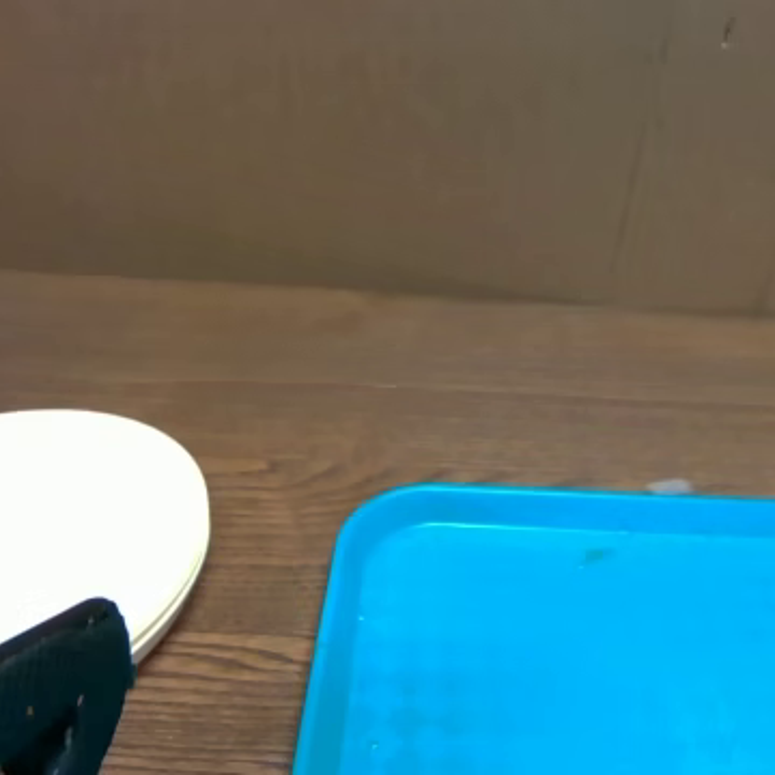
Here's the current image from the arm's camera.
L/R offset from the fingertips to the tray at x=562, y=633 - 4 cm right.
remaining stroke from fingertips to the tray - 15 cm.
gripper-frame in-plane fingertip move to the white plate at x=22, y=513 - 22 cm left; 13 cm down.
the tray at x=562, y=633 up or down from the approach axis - Down.
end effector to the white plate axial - 20 cm.
